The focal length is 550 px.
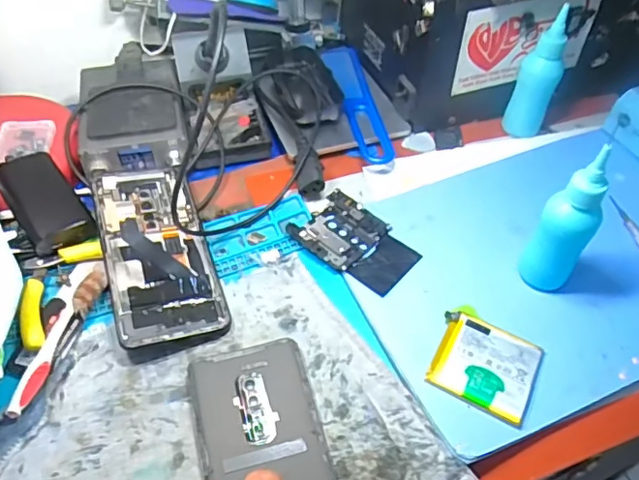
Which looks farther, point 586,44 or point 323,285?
point 586,44

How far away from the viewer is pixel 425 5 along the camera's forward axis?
1.417 feet

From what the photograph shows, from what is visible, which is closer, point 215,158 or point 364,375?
point 364,375

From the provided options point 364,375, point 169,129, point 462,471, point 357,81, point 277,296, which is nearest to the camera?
point 462,471

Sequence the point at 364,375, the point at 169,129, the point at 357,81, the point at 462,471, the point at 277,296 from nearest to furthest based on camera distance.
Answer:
the point at 462,471
the point at 364,375
the point at 277,296
the point at 169,129
the point at 357,81

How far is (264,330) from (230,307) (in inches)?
1.21

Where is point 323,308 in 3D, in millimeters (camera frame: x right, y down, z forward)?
(3, 48, 385)

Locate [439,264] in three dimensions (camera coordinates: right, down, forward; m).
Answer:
(0.089, 0.018, 0.409)

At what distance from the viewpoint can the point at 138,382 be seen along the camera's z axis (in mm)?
350

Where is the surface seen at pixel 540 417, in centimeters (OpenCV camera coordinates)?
(13.6, 10.9, 33.6)

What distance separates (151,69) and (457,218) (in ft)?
1.036

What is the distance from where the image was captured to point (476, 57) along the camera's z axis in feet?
1.542

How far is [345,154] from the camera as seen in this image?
0.500 metres

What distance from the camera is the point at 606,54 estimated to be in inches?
20.37

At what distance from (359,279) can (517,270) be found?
118mm

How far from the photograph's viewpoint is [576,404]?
34.2 cm

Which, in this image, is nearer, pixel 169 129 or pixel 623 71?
pixel 169 129

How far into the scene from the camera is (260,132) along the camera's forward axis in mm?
505

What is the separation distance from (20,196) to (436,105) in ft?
1.156

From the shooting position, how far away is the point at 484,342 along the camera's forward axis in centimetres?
36.3

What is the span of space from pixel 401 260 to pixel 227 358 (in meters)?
0.148

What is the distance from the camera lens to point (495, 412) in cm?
33.3

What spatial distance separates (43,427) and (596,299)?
1.247 ft
